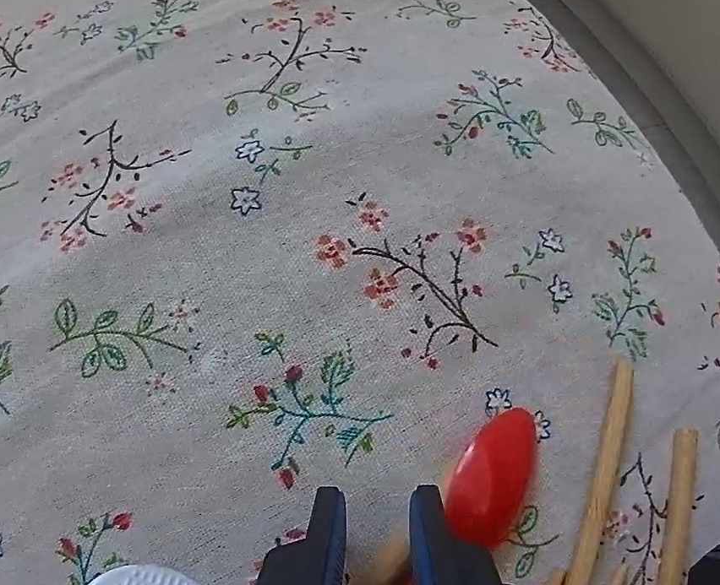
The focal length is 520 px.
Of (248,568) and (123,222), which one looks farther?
(123,222)

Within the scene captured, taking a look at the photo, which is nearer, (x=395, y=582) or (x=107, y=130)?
(x=395, y=582)

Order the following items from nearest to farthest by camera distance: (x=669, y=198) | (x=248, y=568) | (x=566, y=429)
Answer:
1. (x=248, y=568)
2. (x=566, y=429)
3. (x=669, y=198)

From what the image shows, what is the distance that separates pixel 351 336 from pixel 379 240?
0.03 meters

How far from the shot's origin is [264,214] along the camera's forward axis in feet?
0.52

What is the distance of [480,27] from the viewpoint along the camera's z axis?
0.21 m

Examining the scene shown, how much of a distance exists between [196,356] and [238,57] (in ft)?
0.40

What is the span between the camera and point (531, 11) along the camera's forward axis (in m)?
0.23

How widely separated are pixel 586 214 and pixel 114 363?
0.546 ft

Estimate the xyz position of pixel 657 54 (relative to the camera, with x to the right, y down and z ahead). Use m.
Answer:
(0.431, -0.375, 0.631)

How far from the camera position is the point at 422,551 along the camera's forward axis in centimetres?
9.1

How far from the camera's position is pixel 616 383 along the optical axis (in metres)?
0.16

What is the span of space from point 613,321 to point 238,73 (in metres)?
0.16

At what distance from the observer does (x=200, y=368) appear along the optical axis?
139mm

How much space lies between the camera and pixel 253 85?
182 millimetres

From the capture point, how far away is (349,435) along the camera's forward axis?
0.457 ft

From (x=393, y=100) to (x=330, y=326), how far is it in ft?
0.30

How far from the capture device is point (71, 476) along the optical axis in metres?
0.12

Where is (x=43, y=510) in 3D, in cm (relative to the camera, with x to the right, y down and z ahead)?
(-9.0, 5.7, 11.7)

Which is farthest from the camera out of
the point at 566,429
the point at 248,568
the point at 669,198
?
the point at 669,198

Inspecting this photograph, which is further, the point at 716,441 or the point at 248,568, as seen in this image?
the point at 716,441

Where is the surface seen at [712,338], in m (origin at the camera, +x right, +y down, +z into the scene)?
(0.139, 0.014, 0.171)

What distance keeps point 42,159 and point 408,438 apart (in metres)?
0.16
